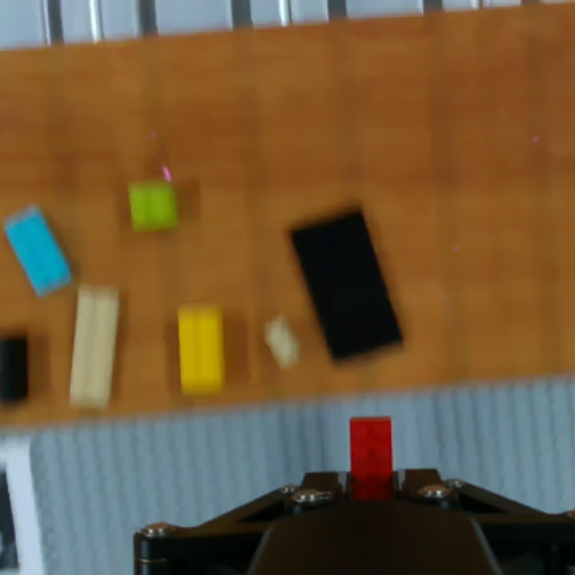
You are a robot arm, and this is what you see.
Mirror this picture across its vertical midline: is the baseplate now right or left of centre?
right
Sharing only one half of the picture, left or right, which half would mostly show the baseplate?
left
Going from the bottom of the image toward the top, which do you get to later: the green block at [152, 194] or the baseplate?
the green block
